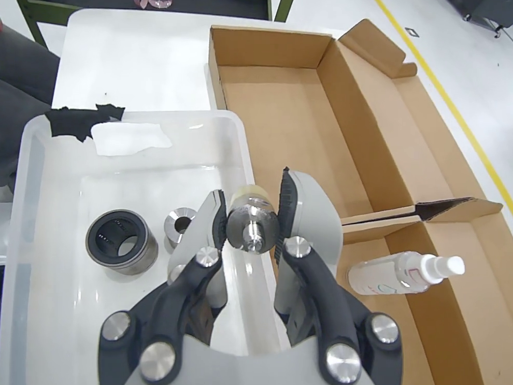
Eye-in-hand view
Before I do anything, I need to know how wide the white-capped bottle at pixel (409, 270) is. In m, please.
Somewhere near 0.040 m.

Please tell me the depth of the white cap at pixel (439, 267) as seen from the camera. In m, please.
The white cap at pixel (439, 267) sits about 0.205 m away.

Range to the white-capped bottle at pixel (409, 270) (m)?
About 0.228 m from the camera.

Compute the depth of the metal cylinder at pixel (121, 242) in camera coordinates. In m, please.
About 0.270 m.

